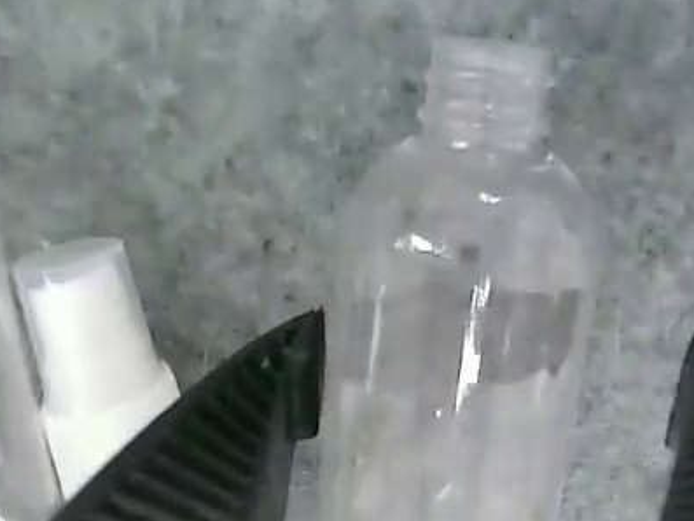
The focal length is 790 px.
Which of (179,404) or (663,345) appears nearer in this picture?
(179,404)

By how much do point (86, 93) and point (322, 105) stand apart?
40 millimetres

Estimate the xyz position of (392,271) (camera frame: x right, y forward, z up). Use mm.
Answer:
(8, 138, -2)

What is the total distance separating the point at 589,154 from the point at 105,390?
9.8cm

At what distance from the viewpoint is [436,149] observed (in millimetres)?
142

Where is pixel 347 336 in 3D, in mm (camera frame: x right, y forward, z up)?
(0, 144, -14)

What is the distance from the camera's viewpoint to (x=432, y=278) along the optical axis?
0.14 metres

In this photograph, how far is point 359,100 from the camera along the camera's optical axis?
0.456ft

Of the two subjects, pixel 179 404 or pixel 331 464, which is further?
pixel 331 464

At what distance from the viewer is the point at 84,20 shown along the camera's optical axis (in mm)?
133

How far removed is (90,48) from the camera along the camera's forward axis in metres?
0.13

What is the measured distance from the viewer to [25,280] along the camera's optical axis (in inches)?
5.66

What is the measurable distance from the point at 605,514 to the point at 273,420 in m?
0.10

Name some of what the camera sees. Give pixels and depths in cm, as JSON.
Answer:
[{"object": "uncapped bottle", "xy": [457, 250], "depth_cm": 13.6}]

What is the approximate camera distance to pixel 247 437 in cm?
10.6

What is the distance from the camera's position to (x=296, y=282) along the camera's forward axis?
0.15 metres
